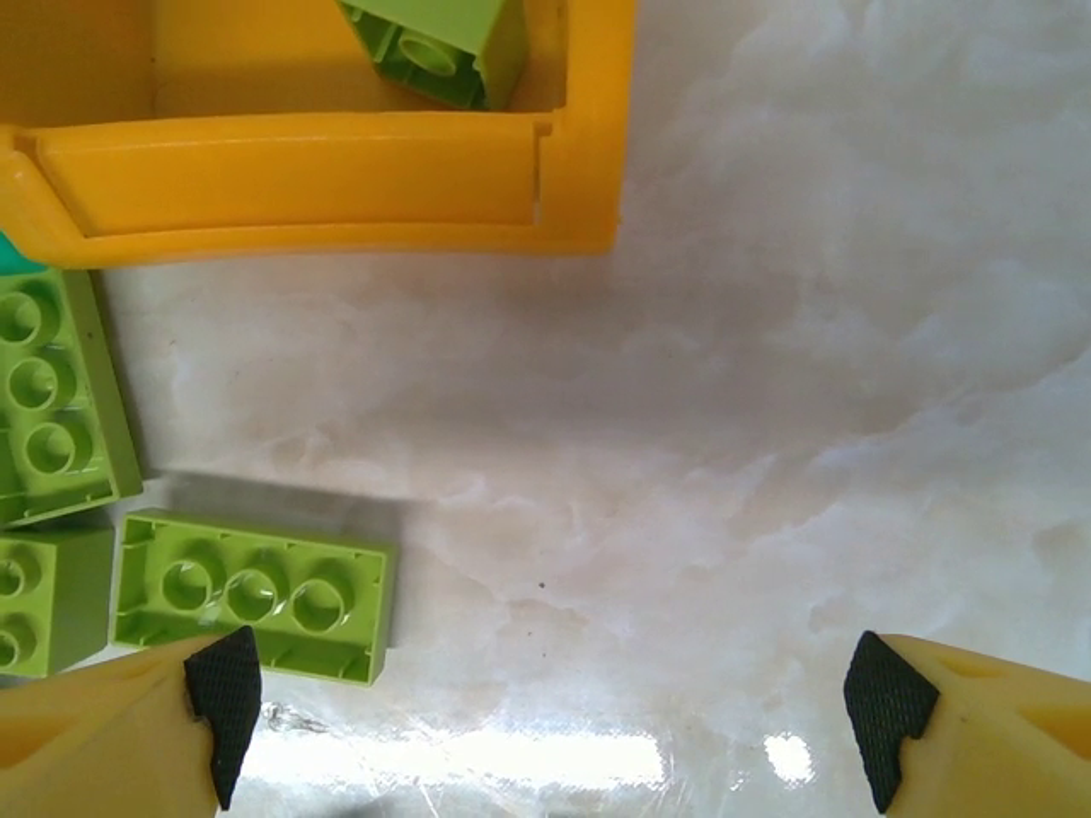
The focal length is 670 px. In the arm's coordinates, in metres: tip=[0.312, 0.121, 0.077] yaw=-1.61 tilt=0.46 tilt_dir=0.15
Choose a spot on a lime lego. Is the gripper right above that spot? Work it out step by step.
Lime lego: pixel (435, 45)
Spot straight below the gripper: (574, 563)
Error right in the picture ≈ -0.026 m
Error up in the picture ≈ 0.111 m
Picture right, in the arm's axes = (cos(yaw), sin(yaw)) = (cos(-1.61), sin(-1.61)) = (-0.039, -0.999)
Picture up, in the arm's axes = (-sin(yaw), cos(yaw)) = (0.999, -0.039)
Move = error right × picture right + error up × picture up = -0.026 × (-0.039, -0.999) + 0.111 × (0.999, -0.039) = (0.112, 0.022) m
Goal = tip + move = (0.312, 0.121) + (0.112, 0.022) = (0.424, 0.143) m
Distance to move = √(0.112² + 0.022²) = 0.114 m
Lined up (within 0.02 m)? 0.114 ≥ 0.02, so no
